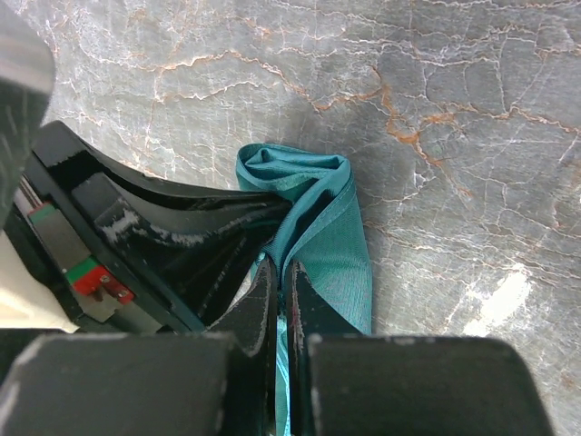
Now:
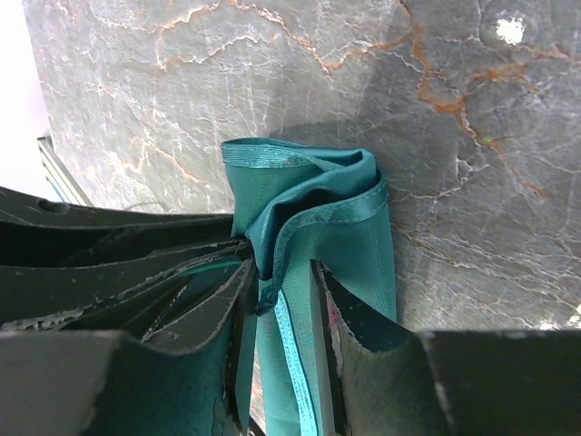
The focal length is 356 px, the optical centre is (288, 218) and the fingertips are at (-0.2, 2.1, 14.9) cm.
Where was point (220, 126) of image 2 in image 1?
[218, 151]
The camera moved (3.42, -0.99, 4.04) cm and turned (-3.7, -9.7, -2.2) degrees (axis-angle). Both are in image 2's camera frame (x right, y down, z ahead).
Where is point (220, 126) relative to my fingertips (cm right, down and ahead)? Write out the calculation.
Match in image 1: (218, 151)
Lens distortion: small
With the camera's turn undone = (218, 151) rotated by (3.7, 9.7, 2.2) degrees = (282, 127)
Disparity in x = 282 − 220 = 62 px
Pixels from centre = 282 − 288 = -6 px
Depth = (focal length × move right − pixels from centre × move ahead) / disparity = (356 × 3.42 − (-6) × 4.04) / 62 = (1217.52 − (-24.24)) / 62 = 1241.76 / 62 = 20.0 cm
Right of the camera = (x − centre x) × depth / focal length = (220 − 288) × 20.0 / 356 = -3.8 cm
Down from the camera = (y − centre y) × depth / focal length = (126 − 218) × 20.0 / 356 = -5.2 cm
Offset = (right, down, depth) − fingertips = (-3.8, -5.2, 20.0) − (-0.2, 2.1, 14.9) = (-3.6, -7.3, 5.1) cm
Between the fingers? no
